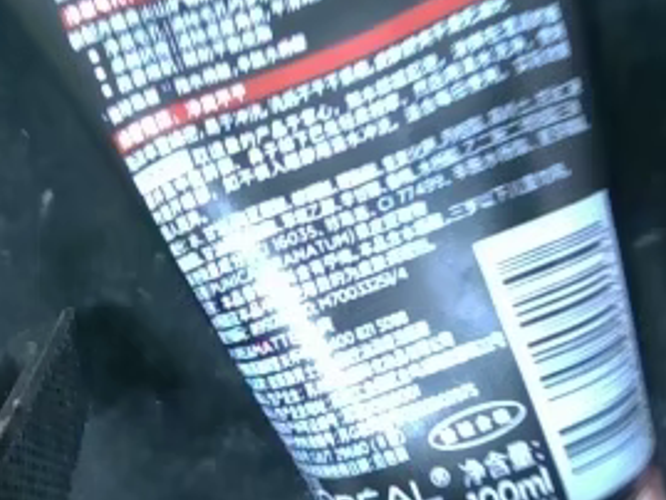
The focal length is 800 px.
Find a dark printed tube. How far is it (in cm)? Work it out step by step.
Position in the image: (360, 209)
Opposite edges: (223, 347), (590, 126)
Size in pixels = √((590 − 223)² + (347 − 126)²) = 428 px
True size ≈ 5.3 cm
Depth = focal length × true size ÷ size in pixels = 800 × 5.3 ÷ 428 = 9.9 cm
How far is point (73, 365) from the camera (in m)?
0.117
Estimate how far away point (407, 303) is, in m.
0.095
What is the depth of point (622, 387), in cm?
10.2
